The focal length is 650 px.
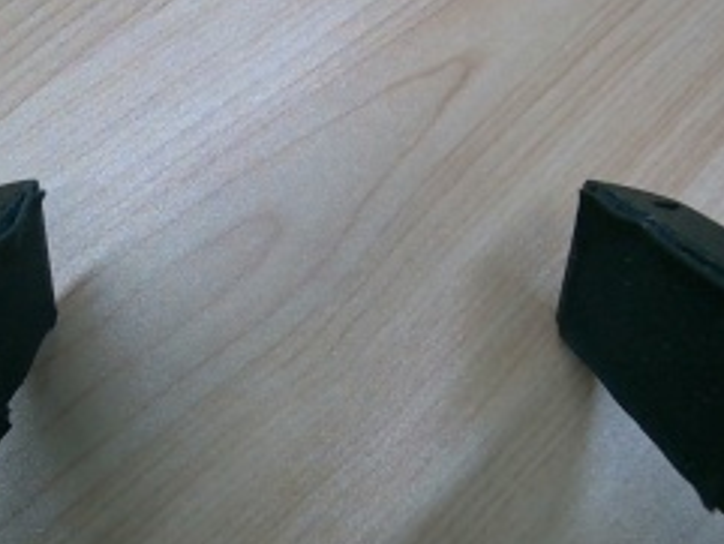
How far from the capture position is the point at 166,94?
0.371 ft

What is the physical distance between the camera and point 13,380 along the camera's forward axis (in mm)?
76

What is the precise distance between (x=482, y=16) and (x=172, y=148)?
6.6cm

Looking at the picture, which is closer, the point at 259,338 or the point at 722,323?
the point at 722,323

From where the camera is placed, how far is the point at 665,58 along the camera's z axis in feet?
0.43

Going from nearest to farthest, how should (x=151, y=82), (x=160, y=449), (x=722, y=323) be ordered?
(x=722, y=323) < (x=160, y=449) < (x=151, y=82)

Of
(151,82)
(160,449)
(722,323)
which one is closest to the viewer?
(722,323)

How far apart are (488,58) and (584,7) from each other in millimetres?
25

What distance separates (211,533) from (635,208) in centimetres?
6.9

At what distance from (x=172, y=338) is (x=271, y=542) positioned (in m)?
0.03

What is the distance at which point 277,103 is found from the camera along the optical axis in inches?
4.56

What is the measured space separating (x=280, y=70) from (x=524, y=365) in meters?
0.07

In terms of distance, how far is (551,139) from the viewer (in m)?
0.12

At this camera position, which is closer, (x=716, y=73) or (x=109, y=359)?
(x=109, y=359)

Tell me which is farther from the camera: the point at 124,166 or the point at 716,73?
the point at 716,73

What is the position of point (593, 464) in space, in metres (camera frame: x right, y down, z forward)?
(0.033, 0.027, 0.101)

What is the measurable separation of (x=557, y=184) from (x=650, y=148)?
0.064 feet

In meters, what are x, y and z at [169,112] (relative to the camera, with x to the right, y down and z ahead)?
(-0.034, -0.029, 0.112)

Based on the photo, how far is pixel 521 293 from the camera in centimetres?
10.9

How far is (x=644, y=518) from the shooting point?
100mm

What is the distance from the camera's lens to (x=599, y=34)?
131 mm

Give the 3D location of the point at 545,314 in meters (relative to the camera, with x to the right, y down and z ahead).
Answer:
(0.028, 0.006, 0.109)

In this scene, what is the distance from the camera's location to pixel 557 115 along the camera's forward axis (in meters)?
0.12
